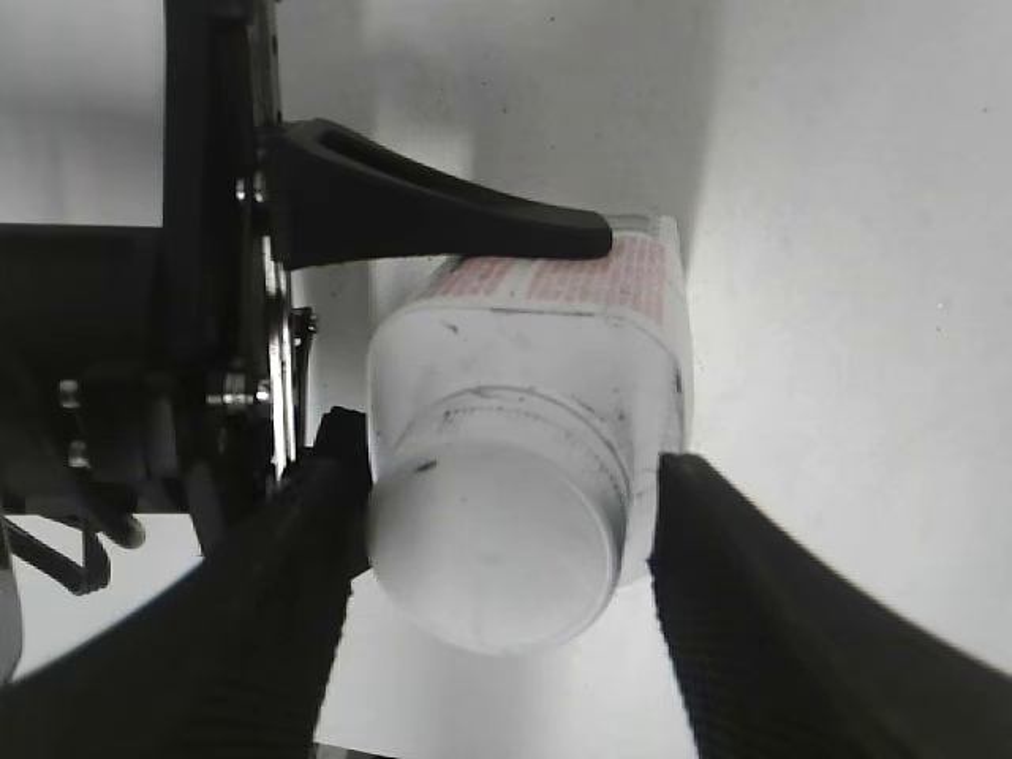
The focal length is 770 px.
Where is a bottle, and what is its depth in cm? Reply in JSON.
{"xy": [528, 386], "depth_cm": 12.3}
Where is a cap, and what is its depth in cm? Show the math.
Position in the image: (490, 546)
Opposite edges: (400, 463), (581, 631)
Span in the image = sqrt((581 - 400)^2 + (631 - 463)^2) = 247 px
Physical span ≈ 3.6 cm
Distance from the camera = focal length * physical span / span in the image = 770 * 3.6 / 247 = 11.2 cm
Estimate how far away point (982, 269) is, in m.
0.20
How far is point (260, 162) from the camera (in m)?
0.16
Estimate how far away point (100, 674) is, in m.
0.07
